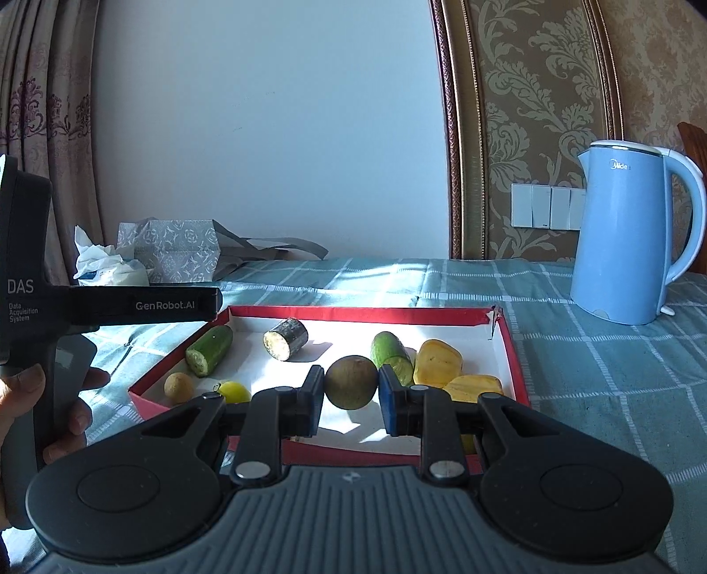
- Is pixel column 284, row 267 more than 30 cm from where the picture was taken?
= Yes.
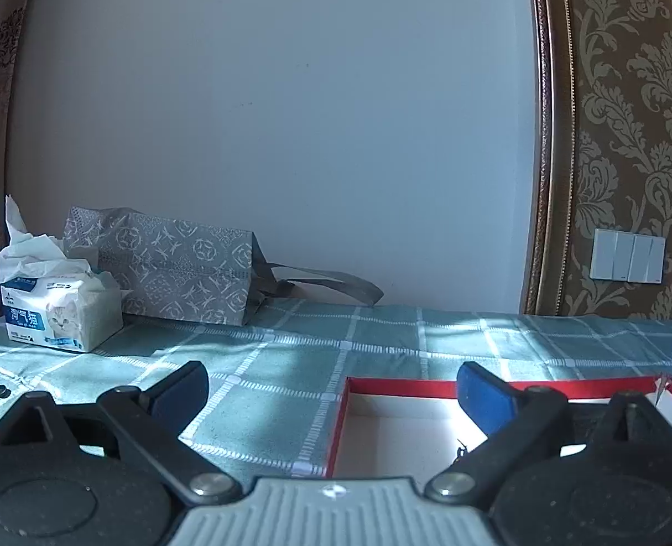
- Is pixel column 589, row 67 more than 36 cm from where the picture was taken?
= Yes.
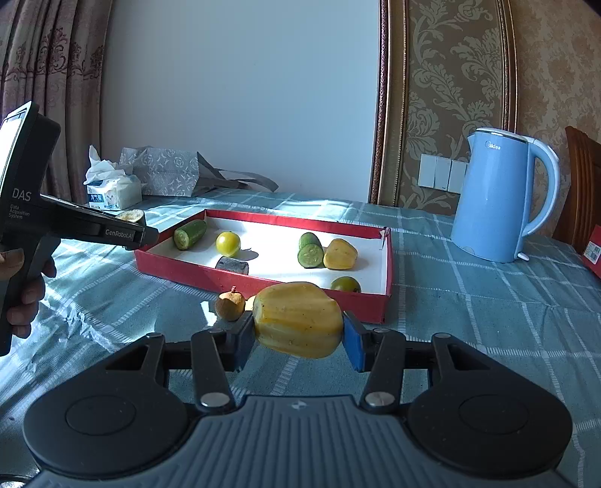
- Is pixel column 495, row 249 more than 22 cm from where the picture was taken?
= Yes.
